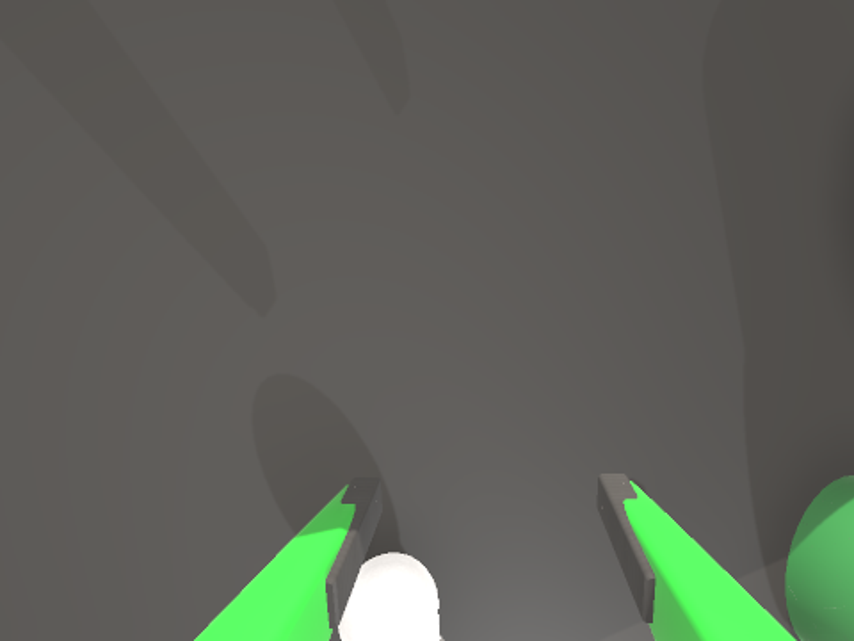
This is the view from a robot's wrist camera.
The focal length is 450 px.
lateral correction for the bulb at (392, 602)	left
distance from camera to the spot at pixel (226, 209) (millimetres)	122
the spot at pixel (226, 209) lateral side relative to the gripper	left
